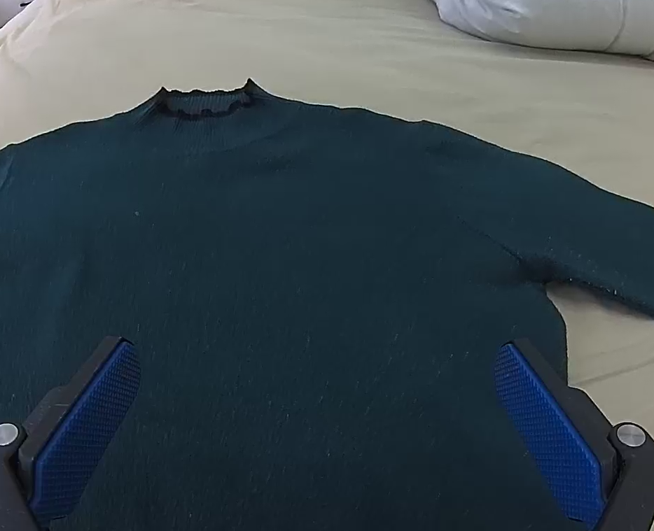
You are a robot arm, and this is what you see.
| the spot at pixel (585,493) to the spot at pixel (100,268) straight line (meters) | 0.304 |
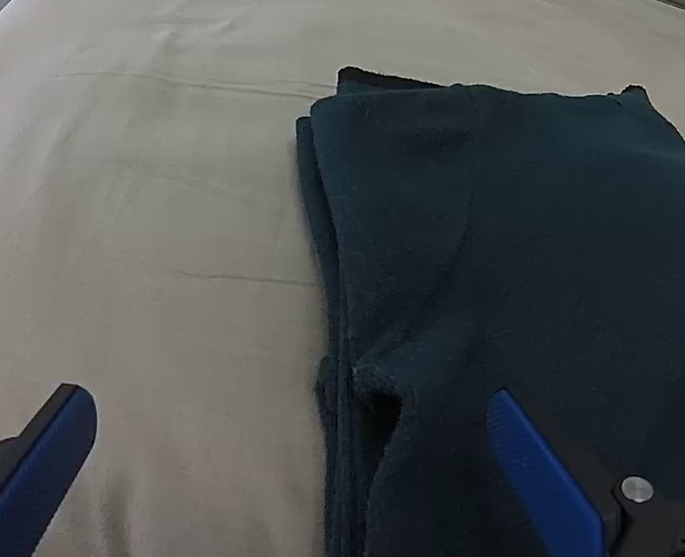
| the spot at pixel (88,541) to the spot at pixel (50,325) straight line (meters) | 0.088 |
